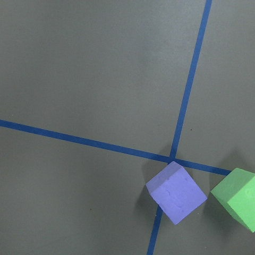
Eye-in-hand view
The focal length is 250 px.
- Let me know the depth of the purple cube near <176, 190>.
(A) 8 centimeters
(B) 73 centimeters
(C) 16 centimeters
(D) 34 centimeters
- D
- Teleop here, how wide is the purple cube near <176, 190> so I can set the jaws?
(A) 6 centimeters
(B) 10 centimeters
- A
